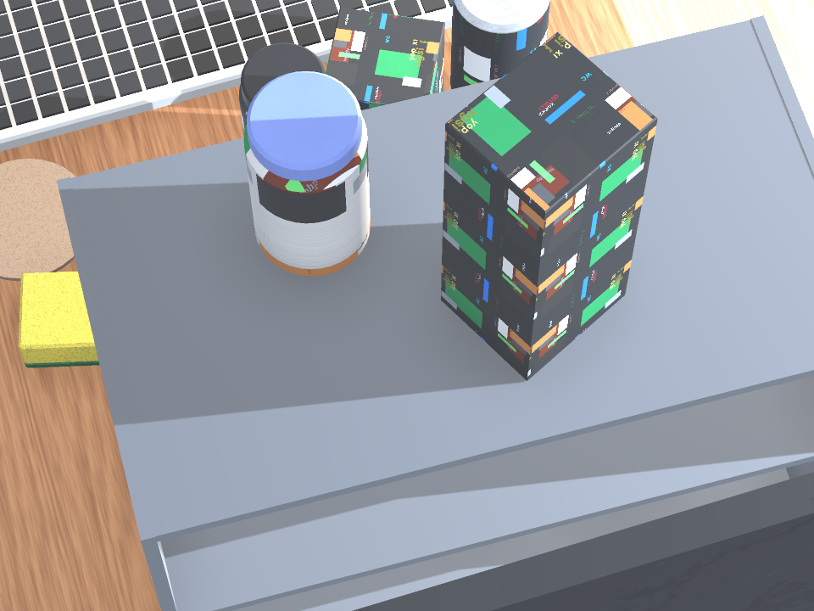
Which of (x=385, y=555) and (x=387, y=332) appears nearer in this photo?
(x=387, y=332)

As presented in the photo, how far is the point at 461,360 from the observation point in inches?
49.04

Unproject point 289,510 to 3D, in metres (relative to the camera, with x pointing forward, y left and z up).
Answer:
(1.350, 0.069, -0.121)

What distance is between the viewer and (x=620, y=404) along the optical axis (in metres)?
1.234

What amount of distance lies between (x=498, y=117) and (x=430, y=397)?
20.1 centimetres

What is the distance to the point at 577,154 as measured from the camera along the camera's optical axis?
108.5cm

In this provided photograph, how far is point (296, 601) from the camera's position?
1466 millimetres

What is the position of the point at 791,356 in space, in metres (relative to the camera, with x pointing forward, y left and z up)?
(1.246, -0.209, -0.028)

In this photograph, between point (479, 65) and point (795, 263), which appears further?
point (479, 65)

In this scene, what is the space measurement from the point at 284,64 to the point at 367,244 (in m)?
0.293

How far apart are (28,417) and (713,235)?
1.664ft

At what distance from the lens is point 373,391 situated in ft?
4.060

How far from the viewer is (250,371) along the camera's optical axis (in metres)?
1.243

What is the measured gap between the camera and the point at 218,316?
1.258 m

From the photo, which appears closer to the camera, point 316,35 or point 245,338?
point 245,338

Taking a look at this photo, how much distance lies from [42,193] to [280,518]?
37.4 centimetres

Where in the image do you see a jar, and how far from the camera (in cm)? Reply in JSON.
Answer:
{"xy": [308, 173], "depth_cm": 116.6}

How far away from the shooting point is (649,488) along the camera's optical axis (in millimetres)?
1356
